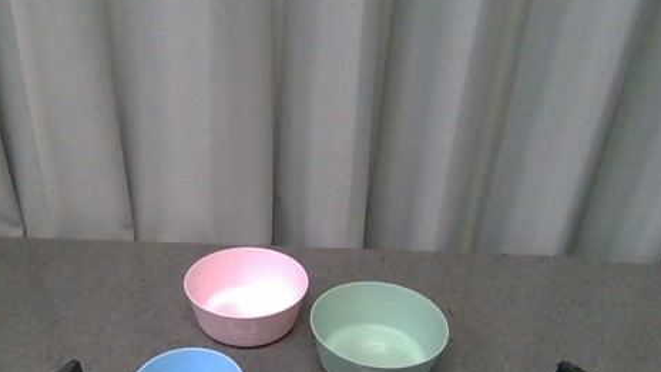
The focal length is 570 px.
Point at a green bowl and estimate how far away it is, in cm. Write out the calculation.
Pixel: (381, 334)
Edges: (316, 339), (448, 339)
Size in the image = 448 - 316 = 132 px
True size ≈ 11.5 cm
Distance from the camera = focal length · true size / size in the image = 570 · 11.5 / 132 = 49.7 cm
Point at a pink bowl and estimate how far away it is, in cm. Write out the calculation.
Pixel: (245, 291)
Edges: (188, 296), (302, 296)
Size in the image = 302 - 188 = 114 px
True size ≈ 11.2 cm
Distance from the camera = focal length · true size / size in the image = 570 · 11.2 / 114 = 56.0 cm
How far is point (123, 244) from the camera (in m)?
0.713
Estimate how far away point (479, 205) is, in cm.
71.9
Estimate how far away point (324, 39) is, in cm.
58.2
